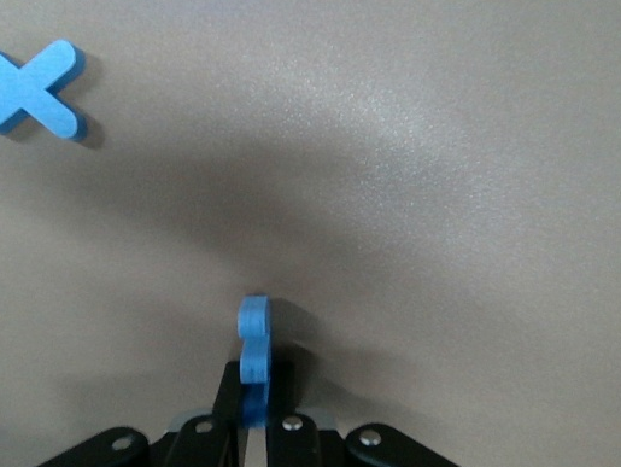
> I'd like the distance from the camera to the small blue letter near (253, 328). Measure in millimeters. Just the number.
141
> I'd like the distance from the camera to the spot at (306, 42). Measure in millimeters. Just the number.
139
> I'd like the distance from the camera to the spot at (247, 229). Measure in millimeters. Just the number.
148
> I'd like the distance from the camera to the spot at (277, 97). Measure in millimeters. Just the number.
141
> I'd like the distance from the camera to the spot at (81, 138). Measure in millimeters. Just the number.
140
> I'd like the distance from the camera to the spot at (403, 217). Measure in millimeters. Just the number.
149
